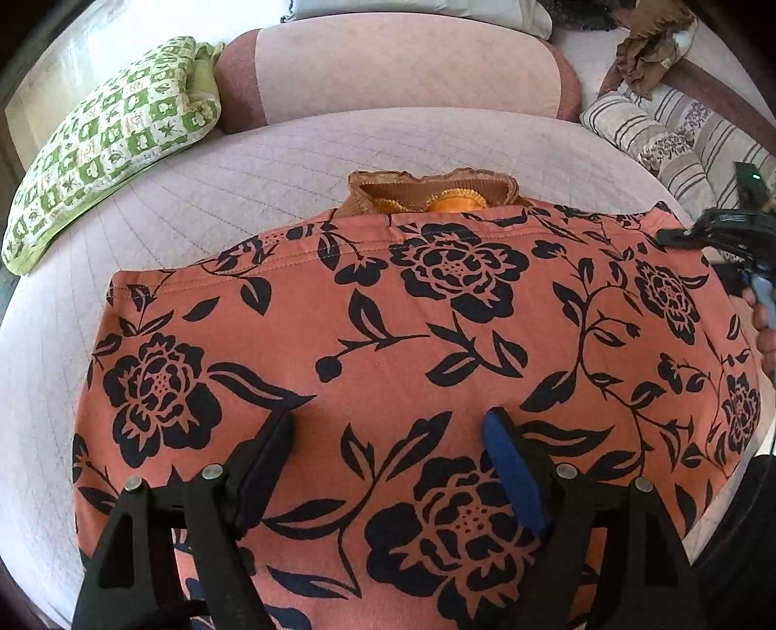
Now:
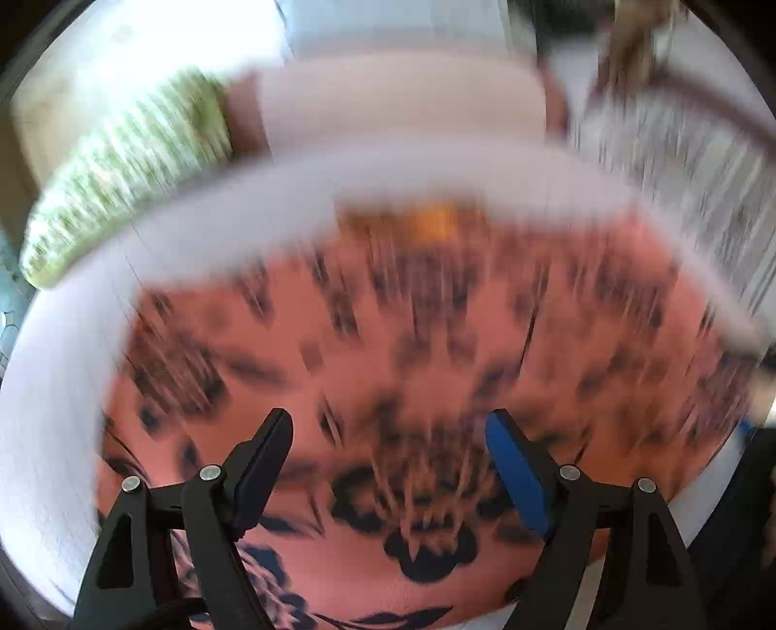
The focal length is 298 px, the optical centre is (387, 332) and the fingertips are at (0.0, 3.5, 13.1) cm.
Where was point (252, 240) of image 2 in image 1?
[245, 212]
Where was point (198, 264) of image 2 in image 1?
[183, 242]
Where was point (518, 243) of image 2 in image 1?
[550, 228]
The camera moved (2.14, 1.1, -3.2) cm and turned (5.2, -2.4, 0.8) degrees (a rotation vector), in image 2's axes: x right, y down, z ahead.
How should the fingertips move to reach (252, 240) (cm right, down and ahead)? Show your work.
In image 1: (245, 212)
Lens distortion: too large to triangulate
Depth by eye ≈ 27.8 cm
Right of the camera ≈ -14.2 cm
Down from the camera ≈ -9.6 cm
From the fingertips = (right, down, depth) − fingertips = (-14.2, -9.6, 27.8) − (0.0, 3.5, 13.1) = (-14.2, -13.1, 14.7) cm
Would the fingertips close on that exact spot? no
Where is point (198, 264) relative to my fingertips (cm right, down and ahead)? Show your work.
In image 1: (183, 242)
Lens distortion: too large to triangulate
Depth by eye ≈ 25.6 cm
Right of the camera ≈ -19.5 cm
Down from the camera ≈ -7.0 cm
From the fingertips = (right, down, depth) − fingertips = (-19.5, -7.0, 25.6) − (0.0, 3.5, 13.1) = (-19.5, -10.5, 12.5) cm
Would the fingertips close on that exact spot? no
